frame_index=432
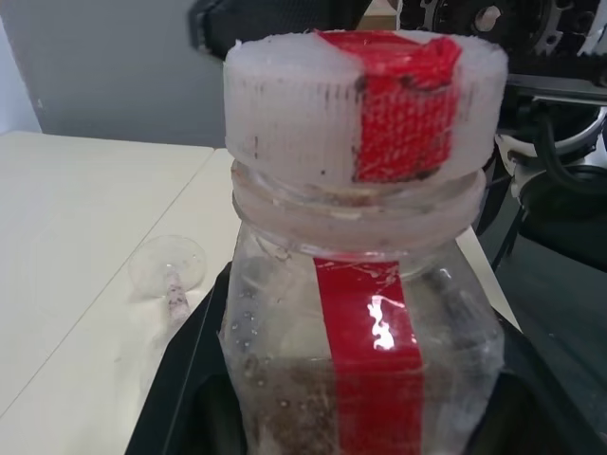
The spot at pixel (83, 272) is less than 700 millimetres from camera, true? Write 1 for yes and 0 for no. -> 1
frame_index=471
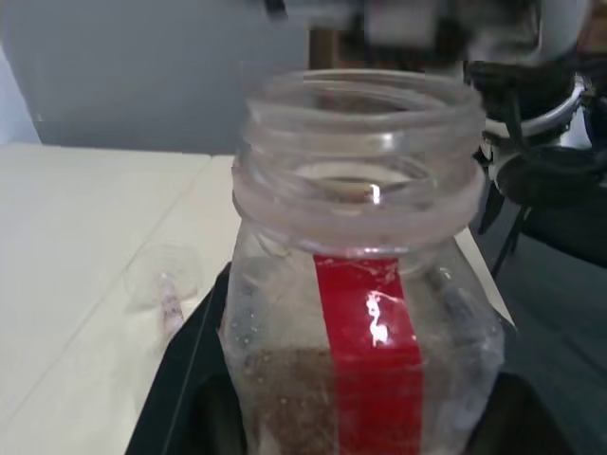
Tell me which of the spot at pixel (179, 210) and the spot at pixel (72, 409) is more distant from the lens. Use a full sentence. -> Looking at the spot at pixel (179, 210) and the spot at pixel (72, 409), the one further back is the spot at pixel (179, 210).
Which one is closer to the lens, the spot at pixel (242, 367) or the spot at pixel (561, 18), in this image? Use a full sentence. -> Weighing the spot at pixel (242, 367) against the spot at pixel (561, 18) for camera distance, the nearer is the spot at pixel (242, 367).
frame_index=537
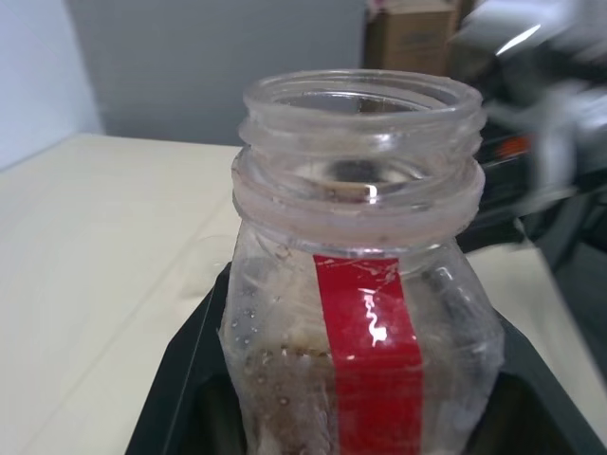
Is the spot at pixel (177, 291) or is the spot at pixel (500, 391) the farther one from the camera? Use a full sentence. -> Between the spot at pixel (500, 391) and the spot at pixel (177, 291), the one that lies farther from the camera is the spot at pixel (177, 291).
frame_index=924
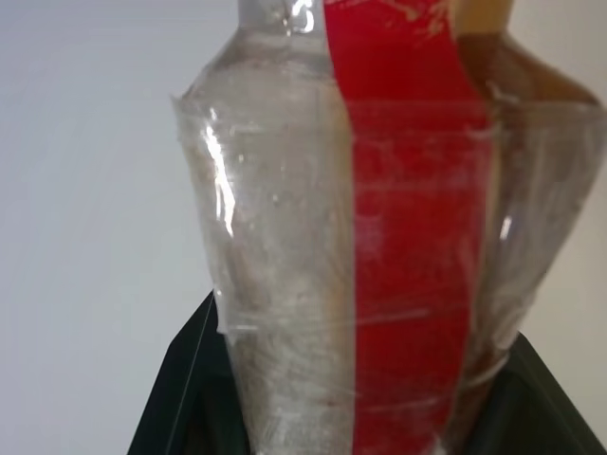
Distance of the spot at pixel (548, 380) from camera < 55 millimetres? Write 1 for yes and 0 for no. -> 0
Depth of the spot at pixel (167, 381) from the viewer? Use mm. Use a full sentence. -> The distance from the camera to the spot at pixel (167, 381) is 64 millimetres.
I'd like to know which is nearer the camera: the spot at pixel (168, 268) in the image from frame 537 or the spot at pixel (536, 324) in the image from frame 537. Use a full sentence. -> When the spot at pixel (168, 268) in the image from frame 537 and the spot at pixel (536, 324) in the image from frame 537 are compared by distance to the camera, the closer is the spot at pixel (536, 324) in the image from frame 537.
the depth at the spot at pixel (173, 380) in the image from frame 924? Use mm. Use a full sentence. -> The spot at pixel (173, 380) in the image from frame 924 sits 63 millimetres from the camera.
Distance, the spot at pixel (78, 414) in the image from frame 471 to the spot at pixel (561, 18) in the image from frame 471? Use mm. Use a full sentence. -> Between the spot at pixel (78, 414) in the image from frame 471 and the spot at pixel (561, 18) in the image from frame 471, the distance is 365 millimetres.
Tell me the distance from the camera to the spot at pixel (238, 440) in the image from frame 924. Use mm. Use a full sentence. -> The estimated depth of the spot at pixel (238, 440) in the image from frame 924 from the camera is 63 millimetres.
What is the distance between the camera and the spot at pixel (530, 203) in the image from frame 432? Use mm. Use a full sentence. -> The depth at the spot at pixel (530, 203) in the image from frame 432 is 282 millimetres.
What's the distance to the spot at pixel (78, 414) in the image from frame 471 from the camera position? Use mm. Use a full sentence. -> From the lens, the spot at pixel (78, 414) in the image from frame 471 is about 263 millimetres away.
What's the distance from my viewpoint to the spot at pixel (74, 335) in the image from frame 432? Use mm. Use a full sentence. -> The range from the camera to the spot at pixel (74, 335) in the image from frame 432 is 308 millimetres.
